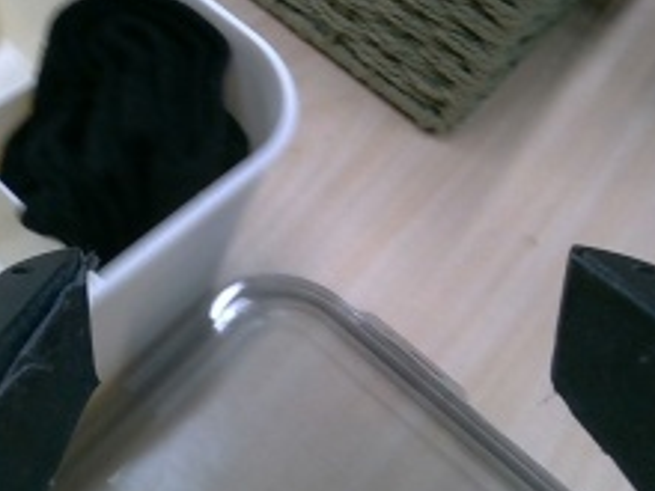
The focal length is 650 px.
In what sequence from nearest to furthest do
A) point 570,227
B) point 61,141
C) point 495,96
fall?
point 61,141 → point 570,227 → point 495,96

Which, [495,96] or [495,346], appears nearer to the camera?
[495,346]

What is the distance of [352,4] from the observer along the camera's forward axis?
242mm

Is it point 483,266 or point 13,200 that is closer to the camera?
point 13,200

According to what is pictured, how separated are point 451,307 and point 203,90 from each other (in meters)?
0.12

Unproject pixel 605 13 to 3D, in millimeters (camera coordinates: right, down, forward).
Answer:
(140, -118, 342)

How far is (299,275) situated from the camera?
212 mm

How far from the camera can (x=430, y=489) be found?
0.19 meters

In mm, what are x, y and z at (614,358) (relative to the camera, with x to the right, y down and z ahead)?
(36, 14, 86)

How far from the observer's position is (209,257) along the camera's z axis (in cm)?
16.2

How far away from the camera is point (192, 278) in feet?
0.53

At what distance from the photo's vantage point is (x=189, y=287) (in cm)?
16.9

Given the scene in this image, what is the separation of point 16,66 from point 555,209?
208mm

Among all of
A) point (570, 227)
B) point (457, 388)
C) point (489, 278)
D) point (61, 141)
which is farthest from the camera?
point (570, 227)

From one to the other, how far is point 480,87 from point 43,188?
0.16 m

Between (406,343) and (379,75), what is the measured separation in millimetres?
109

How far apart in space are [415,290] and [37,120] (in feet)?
0.43

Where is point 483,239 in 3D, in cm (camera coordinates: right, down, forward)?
(5.6, -0.2, 24.3)

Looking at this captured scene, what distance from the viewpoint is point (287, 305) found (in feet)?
0.67

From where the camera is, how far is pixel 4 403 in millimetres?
65

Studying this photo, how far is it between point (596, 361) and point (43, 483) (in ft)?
0.24

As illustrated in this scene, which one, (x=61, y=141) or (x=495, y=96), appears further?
(x=495, y=96)

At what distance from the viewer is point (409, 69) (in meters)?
0.25
